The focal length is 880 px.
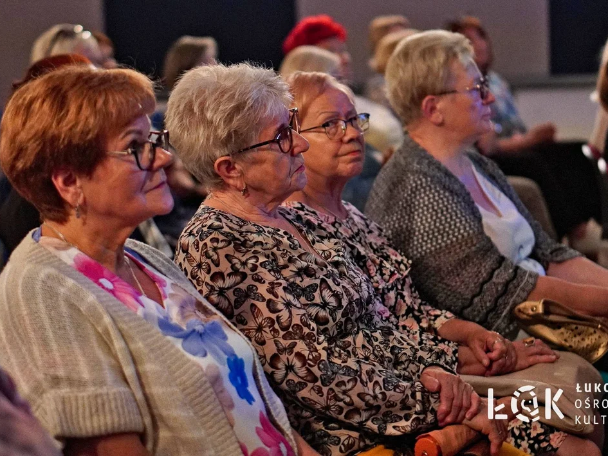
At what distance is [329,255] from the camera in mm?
2034

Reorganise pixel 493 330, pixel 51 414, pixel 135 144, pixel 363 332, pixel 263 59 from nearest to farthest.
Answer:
pixel 51 414, pixel 135 144, pixel 363 332, pixel 493 330, pixel 263 59

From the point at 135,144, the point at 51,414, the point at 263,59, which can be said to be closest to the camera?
the point at 51,414

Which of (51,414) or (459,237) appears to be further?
(459,237)

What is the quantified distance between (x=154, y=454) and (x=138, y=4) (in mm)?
6966

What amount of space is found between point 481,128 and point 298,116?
0.67 meters

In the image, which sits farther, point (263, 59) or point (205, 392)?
point (263, 59)

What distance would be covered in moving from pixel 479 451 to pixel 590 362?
592mm

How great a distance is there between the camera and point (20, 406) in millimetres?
1133

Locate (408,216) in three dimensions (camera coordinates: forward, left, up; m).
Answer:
(2.50, -0.29, 0.03)

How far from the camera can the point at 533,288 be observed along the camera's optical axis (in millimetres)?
2472

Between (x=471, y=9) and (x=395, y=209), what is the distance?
19.5 ft

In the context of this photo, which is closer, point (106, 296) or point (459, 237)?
point (106, 296)

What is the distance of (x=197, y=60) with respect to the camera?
4.56 meters

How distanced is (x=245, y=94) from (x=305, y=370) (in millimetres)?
615

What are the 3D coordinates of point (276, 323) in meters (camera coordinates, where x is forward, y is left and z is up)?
(1.75, 0.05, -0.19)

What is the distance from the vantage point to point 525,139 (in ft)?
16.3

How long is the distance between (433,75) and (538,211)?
0.82m

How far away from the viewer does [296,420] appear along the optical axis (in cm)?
181

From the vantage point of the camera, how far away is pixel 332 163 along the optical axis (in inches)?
91.9

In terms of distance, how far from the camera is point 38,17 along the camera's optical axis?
26.8 feet

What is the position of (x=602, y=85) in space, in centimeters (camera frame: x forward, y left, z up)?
(345, -116, 55)

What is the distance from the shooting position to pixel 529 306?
234cm
